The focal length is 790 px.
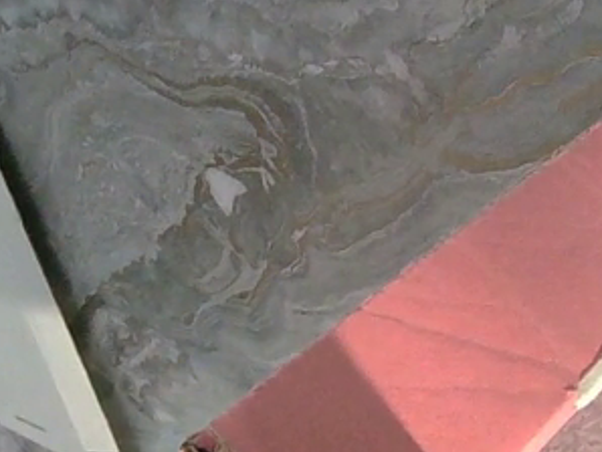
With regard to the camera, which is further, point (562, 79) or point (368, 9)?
point (368, 9)

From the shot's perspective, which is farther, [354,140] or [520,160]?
[354,140]

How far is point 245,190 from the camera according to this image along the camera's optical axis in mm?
290

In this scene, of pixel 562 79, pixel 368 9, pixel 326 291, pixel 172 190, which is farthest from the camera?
pixel 172 190

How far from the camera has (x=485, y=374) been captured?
108 mm

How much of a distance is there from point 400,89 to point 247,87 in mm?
63

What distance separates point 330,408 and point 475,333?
0.025 m

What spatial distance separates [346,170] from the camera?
24.7 centimetres

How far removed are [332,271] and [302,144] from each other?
0.048m

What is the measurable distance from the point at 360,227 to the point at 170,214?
4.28 inches

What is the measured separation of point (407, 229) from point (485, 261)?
4.81 inches

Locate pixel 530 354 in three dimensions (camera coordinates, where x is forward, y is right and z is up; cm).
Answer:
(11.1, 3.3, -1.8)

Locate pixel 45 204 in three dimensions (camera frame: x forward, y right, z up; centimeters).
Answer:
(42.0, -13.4, 1.1)

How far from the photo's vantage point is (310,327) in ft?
0.994

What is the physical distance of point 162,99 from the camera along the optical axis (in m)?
0.298

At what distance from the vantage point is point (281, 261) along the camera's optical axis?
0.967 ft

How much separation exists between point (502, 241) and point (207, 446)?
5.6cm

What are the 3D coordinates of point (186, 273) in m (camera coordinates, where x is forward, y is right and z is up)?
(0.350, -0.050, -0.021)

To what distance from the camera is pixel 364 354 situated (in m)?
0.105

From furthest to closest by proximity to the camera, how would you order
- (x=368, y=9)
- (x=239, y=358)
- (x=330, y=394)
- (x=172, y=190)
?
(x=239, y=358) → (x=172, y=190) → (x=368, y=9) → (x=330, y=394)

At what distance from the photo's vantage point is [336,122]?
24.0 centimetres

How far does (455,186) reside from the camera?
0.720 ft

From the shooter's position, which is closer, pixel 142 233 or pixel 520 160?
pixel 520 160
